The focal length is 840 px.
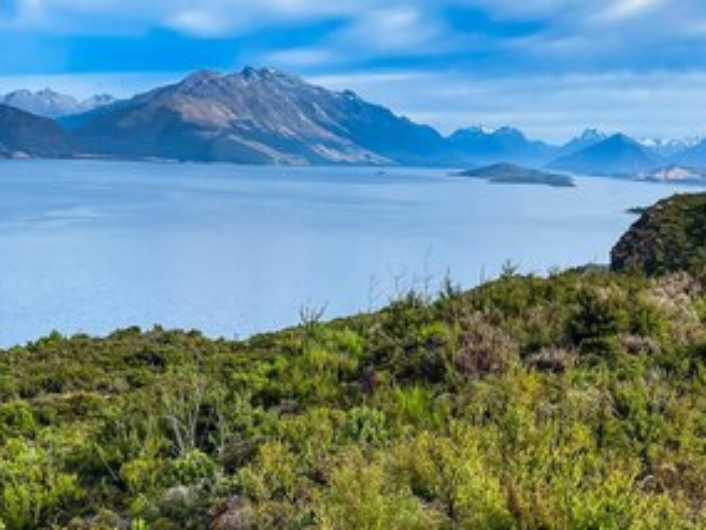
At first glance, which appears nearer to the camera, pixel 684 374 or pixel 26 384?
pixel 684 374

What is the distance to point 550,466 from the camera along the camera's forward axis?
8094 mm

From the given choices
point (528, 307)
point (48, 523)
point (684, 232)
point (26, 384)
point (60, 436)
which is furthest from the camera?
point (684, 232)

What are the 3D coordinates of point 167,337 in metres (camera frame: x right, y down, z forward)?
(-10.65, 4.09, 48.51)

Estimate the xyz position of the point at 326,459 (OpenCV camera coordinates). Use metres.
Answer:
(-0.32, 2.39, 10.57)

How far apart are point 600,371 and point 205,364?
73.7 ft

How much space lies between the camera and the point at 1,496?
40.2ft

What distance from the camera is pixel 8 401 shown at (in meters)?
33.1

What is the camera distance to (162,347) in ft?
147

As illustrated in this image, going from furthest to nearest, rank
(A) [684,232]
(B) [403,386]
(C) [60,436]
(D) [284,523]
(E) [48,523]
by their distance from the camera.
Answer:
(A) [684,232], (C) [60,436], (B) [403,386], (E) [48,523], (D) [284,523]

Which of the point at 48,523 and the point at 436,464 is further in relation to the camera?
the point at 48,523

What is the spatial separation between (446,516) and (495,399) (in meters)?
4.28

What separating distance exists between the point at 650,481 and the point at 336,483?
3.25m

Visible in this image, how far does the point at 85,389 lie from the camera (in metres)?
34.8

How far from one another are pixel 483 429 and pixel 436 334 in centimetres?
544

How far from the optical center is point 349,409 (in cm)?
1305

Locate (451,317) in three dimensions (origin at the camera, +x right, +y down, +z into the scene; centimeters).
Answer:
(192, 100, 1648)

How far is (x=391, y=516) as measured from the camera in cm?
761

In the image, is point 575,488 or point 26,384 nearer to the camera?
point 575,488

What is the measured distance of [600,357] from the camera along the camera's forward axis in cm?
1415

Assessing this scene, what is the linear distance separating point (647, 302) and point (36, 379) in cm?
2815

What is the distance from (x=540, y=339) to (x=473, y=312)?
5.76ft

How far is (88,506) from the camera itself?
458 inches
